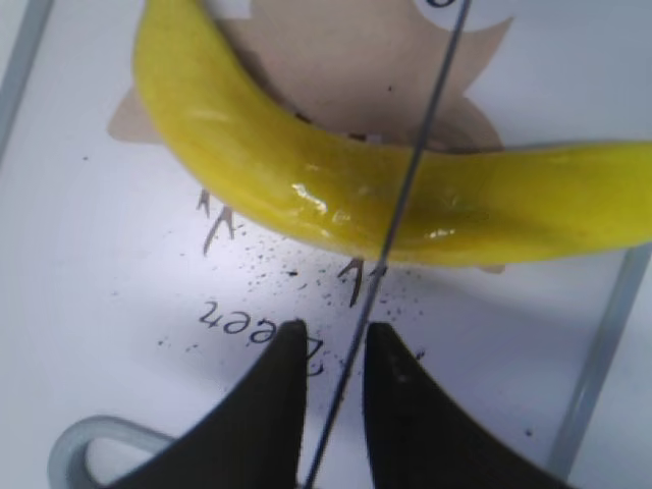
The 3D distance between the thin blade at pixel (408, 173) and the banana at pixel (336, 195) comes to 0.02 m.
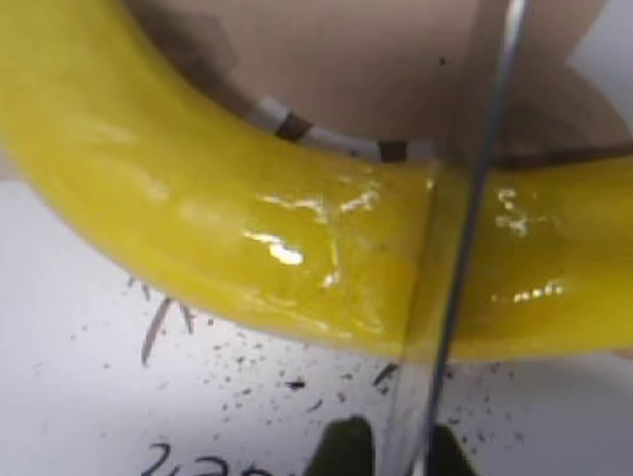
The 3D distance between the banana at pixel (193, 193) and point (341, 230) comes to 0.02 m.
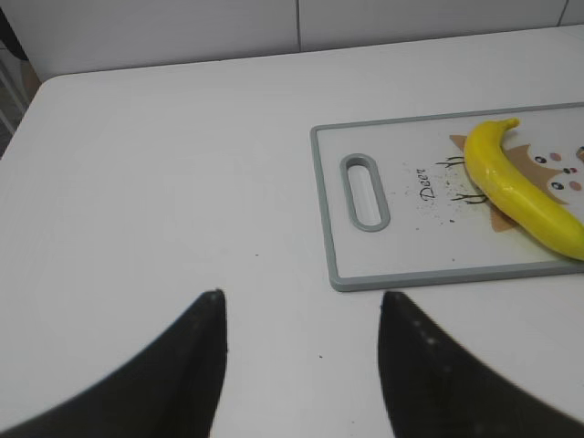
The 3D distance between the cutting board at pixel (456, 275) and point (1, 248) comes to 0.44 m.
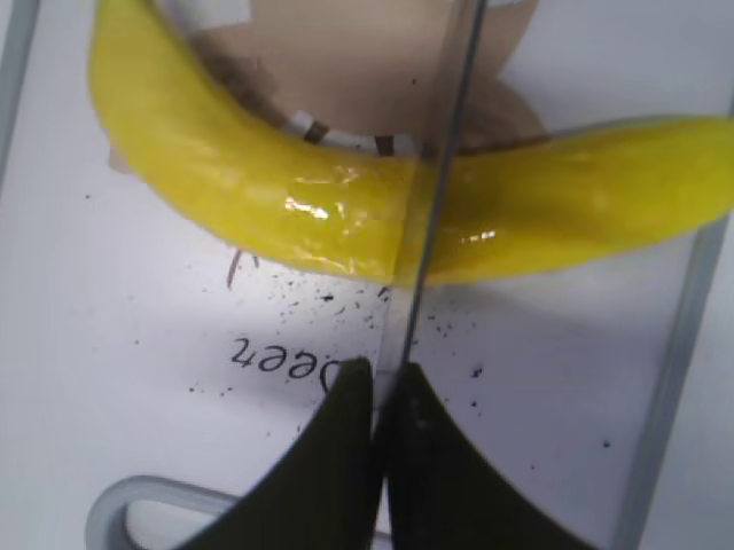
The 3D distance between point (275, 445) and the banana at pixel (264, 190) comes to 0.08 m.
